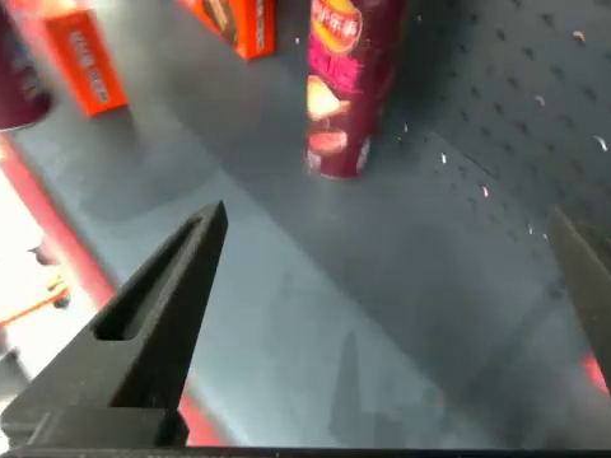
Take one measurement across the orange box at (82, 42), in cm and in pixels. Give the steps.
True size ≈ 4.7 cm
Endpoints: (52, 60), (99, 33)
Apparent size = √((99 - 52)² + (60 - 33)²) = 54 px
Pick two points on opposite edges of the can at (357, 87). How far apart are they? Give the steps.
True size ≈ 6.8 cm
Endpoints: (307, 84), (387, 90)
Apparent size = √((387 - 307)² + (90 - 84)²) = 80 px
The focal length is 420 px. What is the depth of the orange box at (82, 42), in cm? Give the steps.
Depth = focal length × true size / apparent size = 420 × 4.7 / 54 = 36.6 cm
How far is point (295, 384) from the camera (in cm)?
30.7
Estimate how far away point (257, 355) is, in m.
0.314
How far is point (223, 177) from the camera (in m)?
0.399
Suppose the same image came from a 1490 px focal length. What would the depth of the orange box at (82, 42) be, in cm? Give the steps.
Depth = focal length × true size / apparent size = 1490 × 4.7 / 54 = 129.7 cm
